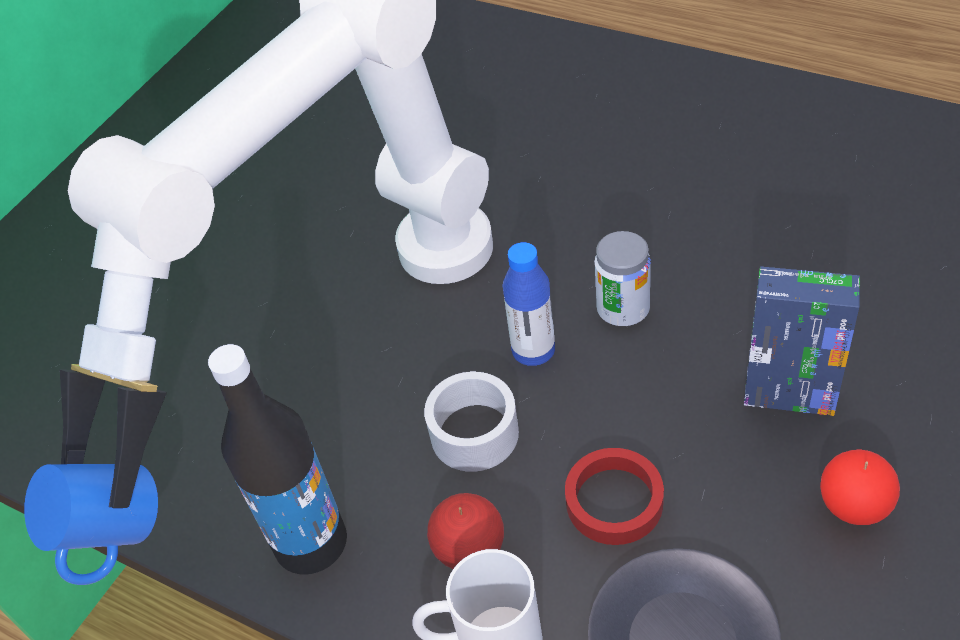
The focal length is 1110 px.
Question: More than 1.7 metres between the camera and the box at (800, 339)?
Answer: No

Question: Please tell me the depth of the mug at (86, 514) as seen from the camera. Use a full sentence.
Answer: The mug at (86, 514) sits 0.985 metres from the camera.

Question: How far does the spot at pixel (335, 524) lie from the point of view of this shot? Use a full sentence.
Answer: Measured from the camera, the spot at pixel (335, 524) is 1.083 metres away.

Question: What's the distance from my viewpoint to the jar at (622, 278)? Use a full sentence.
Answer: Looking through the camera, the jar at (622, 278) is about 1.197 metres away.

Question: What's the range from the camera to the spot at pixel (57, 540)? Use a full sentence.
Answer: The spot at pixel (57, 540) sits 0.981 metres from the camera.

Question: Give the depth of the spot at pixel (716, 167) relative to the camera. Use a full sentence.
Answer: The distance from the camera to the spot at pixel (716, 167) is 1.413 metres.

